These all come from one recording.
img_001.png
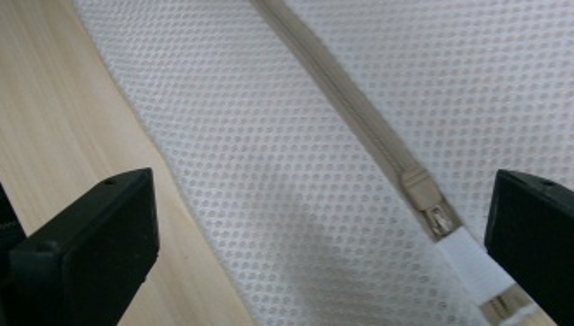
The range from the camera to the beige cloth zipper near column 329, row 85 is 0.159 m.
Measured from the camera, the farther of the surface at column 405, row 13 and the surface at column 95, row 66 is the surface at column 95, row 66.
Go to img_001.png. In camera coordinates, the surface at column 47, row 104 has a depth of 0.186 m.
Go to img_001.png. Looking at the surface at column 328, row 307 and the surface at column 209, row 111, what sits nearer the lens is the surface at column 328, row 307.
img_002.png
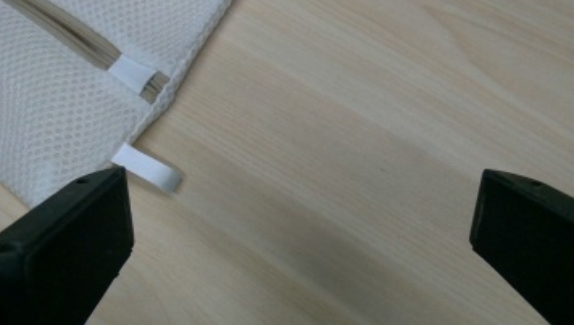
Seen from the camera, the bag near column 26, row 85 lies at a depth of 0.175 m.
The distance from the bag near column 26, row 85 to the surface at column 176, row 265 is 0.124 m.
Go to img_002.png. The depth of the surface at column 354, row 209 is 0.162 m.
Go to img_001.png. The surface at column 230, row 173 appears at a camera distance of 0.161 m.
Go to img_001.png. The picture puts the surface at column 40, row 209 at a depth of 0.175 m.
